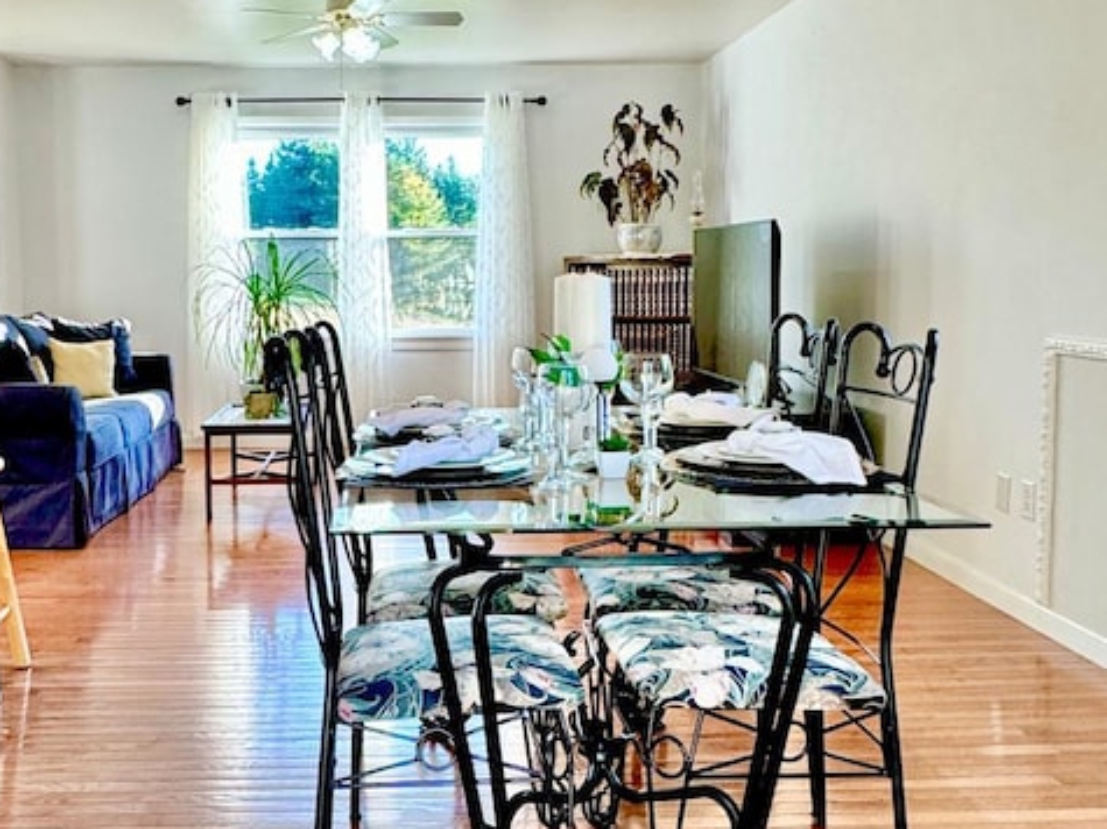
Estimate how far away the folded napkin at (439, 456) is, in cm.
227.5
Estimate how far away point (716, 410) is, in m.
2.801
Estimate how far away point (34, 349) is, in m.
6.088
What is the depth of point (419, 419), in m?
2.820
